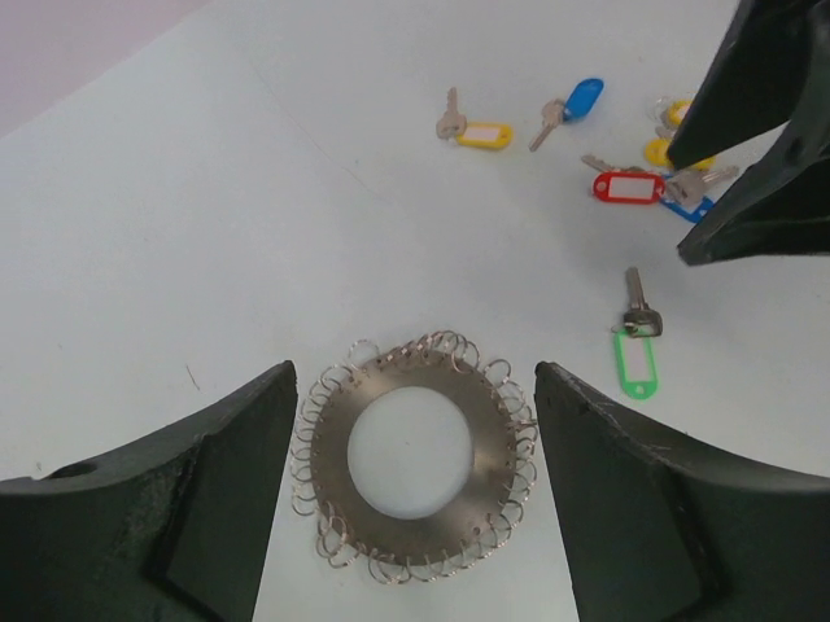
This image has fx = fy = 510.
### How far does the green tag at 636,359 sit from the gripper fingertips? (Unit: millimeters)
Approx. 230 millimeters

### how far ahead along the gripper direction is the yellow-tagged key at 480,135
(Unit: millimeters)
Approx. 290 millimeters

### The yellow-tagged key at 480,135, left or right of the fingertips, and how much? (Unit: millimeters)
Right: 52 millimeters

